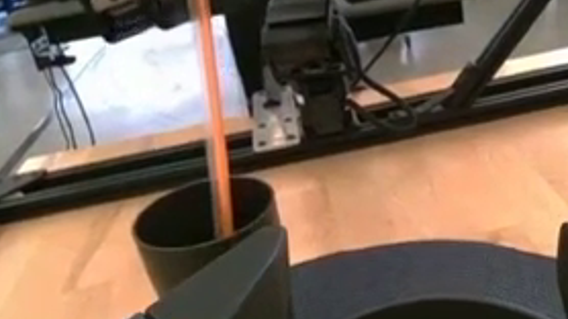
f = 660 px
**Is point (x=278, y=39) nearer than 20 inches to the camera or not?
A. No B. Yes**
A

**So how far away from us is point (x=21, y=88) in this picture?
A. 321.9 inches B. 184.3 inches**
B

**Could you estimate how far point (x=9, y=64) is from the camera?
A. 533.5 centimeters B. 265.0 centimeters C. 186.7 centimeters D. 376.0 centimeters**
A

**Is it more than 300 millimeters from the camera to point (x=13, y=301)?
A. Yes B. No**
A

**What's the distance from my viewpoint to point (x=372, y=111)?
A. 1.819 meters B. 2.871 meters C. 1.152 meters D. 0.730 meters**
D

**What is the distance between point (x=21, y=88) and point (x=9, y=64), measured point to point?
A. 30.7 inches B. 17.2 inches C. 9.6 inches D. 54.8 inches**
A

